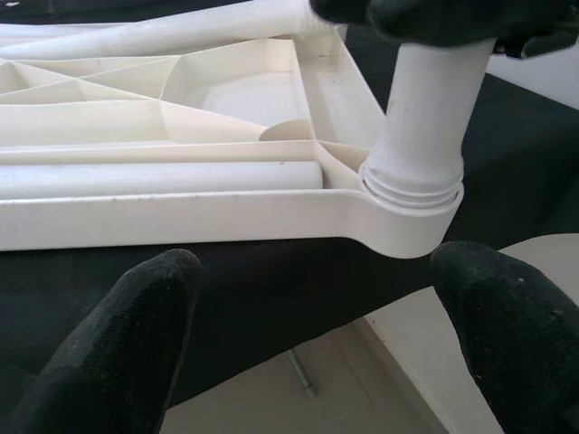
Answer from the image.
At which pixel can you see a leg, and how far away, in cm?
[424, 117], 17 cm

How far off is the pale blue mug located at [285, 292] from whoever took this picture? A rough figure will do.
Pale blue mug not found.

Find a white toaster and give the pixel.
Can't see any white toaster.

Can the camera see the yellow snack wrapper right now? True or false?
False.

